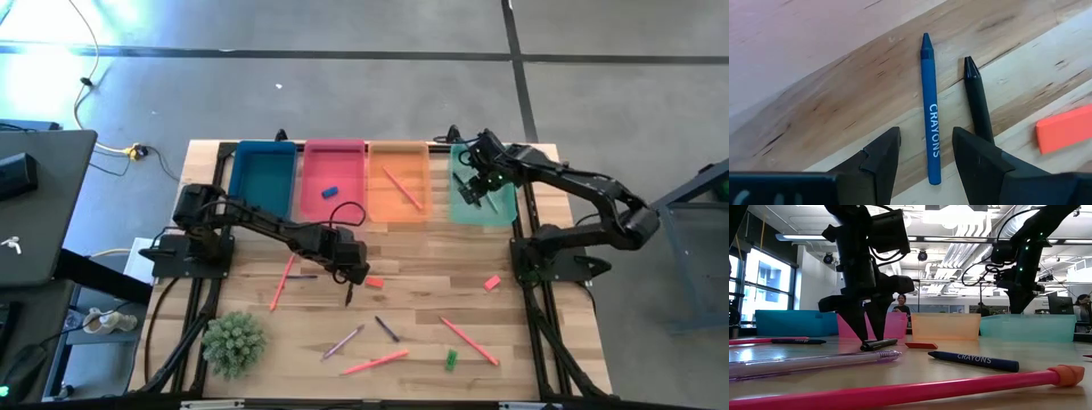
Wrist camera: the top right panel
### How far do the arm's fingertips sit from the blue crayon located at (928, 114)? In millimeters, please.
About 13 millimeters straight-line.

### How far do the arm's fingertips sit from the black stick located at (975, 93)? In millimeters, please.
About 38 millimeters straight-line.

